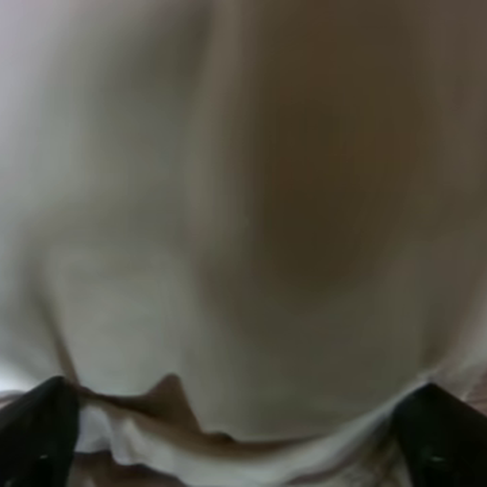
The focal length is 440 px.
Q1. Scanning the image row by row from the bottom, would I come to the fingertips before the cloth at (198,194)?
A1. yes

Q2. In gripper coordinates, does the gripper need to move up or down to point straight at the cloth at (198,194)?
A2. up

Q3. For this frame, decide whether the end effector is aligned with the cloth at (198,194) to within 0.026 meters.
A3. no

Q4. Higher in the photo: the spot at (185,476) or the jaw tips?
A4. the jaw tips

